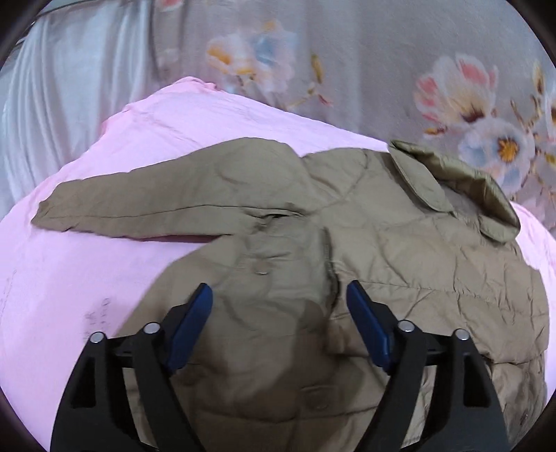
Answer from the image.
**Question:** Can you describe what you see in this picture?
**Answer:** An olive-green garment with sleeves is spread out on a bed with a pink cover, in front of a flower-patterned headboard, with black gripper fingers at the bottom of the view.

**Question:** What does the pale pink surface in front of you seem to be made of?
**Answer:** Soft fabric, like a bedsheet

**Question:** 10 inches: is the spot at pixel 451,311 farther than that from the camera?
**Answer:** No

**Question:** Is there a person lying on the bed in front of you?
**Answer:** No, nobody is there

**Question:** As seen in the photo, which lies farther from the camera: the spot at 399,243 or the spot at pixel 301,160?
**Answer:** The spot at pixel 301,160, I'd say.

